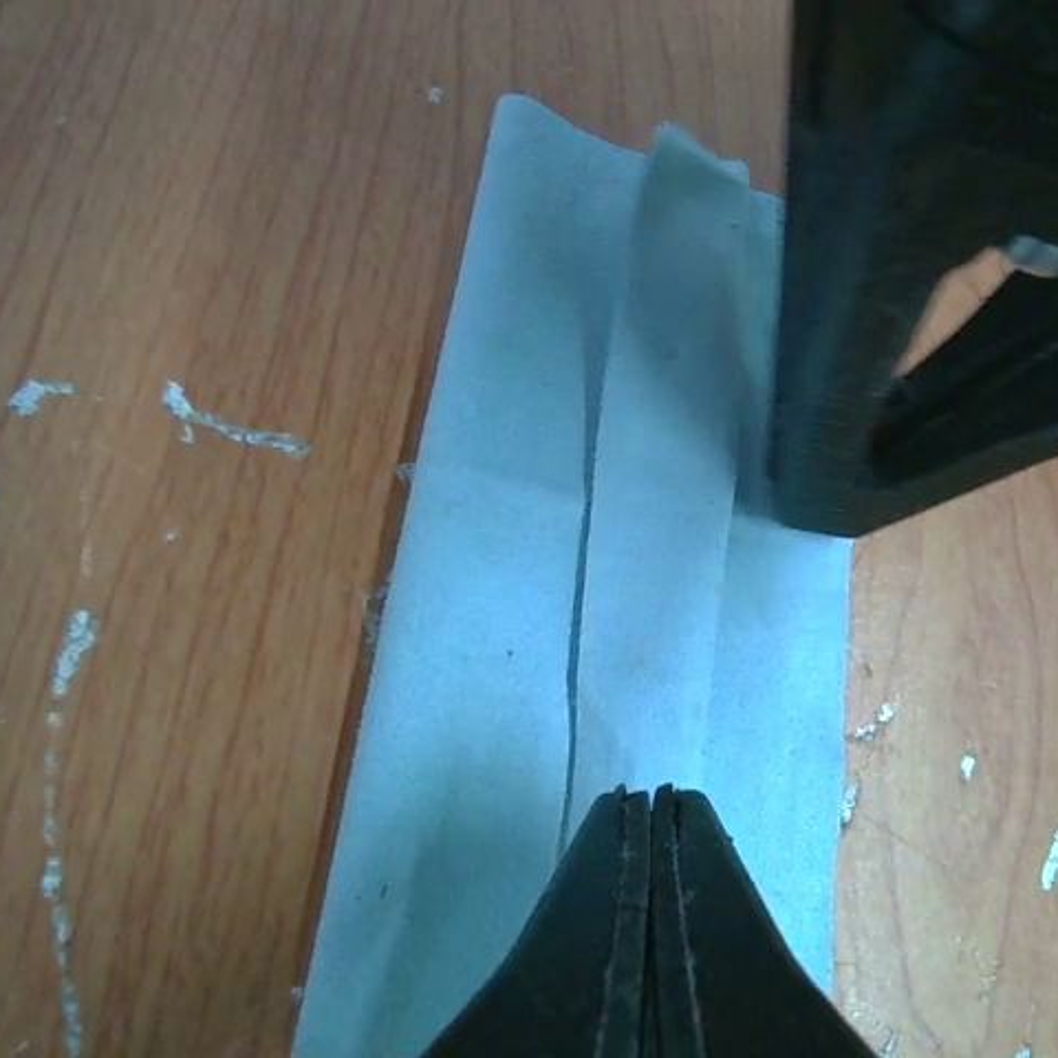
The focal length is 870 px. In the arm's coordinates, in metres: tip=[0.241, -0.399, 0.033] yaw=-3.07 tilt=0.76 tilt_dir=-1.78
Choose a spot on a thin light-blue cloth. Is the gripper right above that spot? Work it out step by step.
Thin light-blue cloth: at (607, 622)
Going straight down, the gripper lands at: (648, 847)
Error right in the image ≈ 0.000 m
Error up in the image ≈ 0.029 m
Image right, in the arm's axes = (cos(yaw), sin(yaw)) = (cos(-3.07), sin(-3.07)) = (-0.997, -0.072)
Image up, in the arm's axes = (-sin(yaw), cos(yaw)) = (0.072, -0.997)
Move = error right × image right + error up × image up = 0.000 × (-0.997, -0.072) + 0.029 × (0.072, -0.997) = (0.002, -0.029) m
Target = tip + move = (0.241, -0.399) + (0.002, -0.029) = (0.243, -0.428) m
Distance to move = √(0.002² + (-0.029)²) = 0.029 m
Lined up (within 0.02 m)? 0.029 ≥ 0.02, so no
